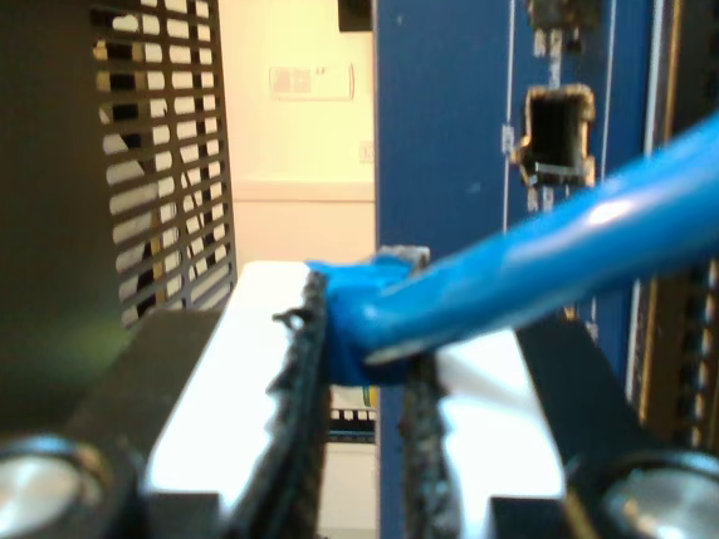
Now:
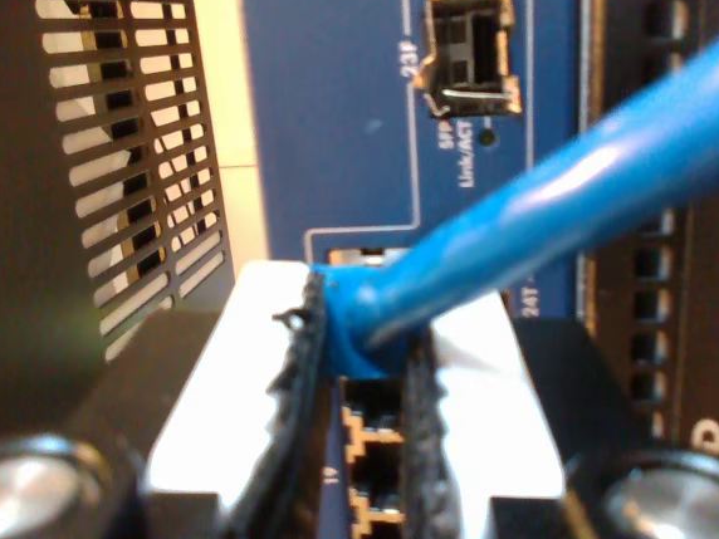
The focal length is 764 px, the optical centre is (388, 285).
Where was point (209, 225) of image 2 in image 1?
[219, 258]
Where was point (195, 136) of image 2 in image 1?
[212, 174]
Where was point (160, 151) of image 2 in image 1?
[185, 185]
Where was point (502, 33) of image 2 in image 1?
[584, 124]
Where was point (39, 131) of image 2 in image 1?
[88, 162]
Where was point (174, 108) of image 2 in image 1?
[195, 147]
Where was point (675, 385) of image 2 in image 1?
[712, 406]
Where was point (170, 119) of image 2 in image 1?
[193, 157]
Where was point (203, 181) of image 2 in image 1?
[216, 216]
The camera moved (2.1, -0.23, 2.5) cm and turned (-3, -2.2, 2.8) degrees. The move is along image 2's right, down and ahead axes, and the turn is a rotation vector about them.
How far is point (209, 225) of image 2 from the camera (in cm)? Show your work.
Same point in image 1: (219, 258)
Lens distortion: small
With the camera's turn undone = (219, 258) rotated by (3, 2.2, -2.8) degrees = (247, 226)
Parallax in x = 247 - 209 = 38 px
Pixels from centre = 247 - 388 = -141 px
Depth = (focal length * move right - pixels from centre * move ahead) / parallax = (764 * 2.1 - (-141) * 2.5) / 38 = (1604.4 - (-352.5)) / 38 = 1956.9 / 38 = 51.5 cm
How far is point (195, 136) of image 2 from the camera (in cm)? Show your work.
Same point in image 1: (212, 174)
Lens distortion: small
With the camera's turn undone = (212, 174) rotated by (3, 2.2, -2.8) degrees = (235, 142)
Parallax in x = 235 - 195 = 40 px
Pixels from centre = 235 - 388 = -153 px
Depth = (focal length * move right - pixels from centre * move ahead) / parallax = (764 * 2.1 - (-153) * 2.5) / 40 = (1604.4 - (-382.5)) / 40 = 1986.9 / 40 = 49.7 cm
